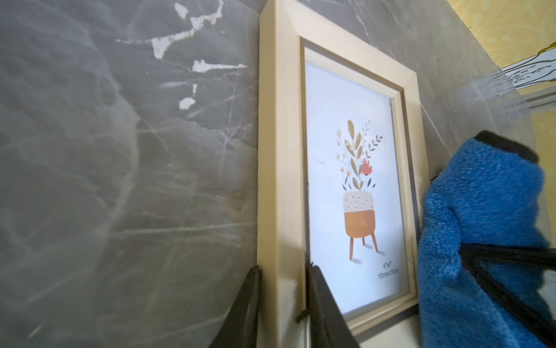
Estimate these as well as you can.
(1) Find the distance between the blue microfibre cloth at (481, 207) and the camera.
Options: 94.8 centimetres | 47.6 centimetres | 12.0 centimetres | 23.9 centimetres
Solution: 12.0 centimetres
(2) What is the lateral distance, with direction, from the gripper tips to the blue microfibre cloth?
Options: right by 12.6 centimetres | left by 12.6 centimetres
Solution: right by 12.6 centimetres
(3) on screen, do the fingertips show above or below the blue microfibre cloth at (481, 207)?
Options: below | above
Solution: below
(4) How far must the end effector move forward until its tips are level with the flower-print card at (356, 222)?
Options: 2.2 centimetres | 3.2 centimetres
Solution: 3.2 centimetres
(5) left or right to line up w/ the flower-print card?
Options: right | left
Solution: right
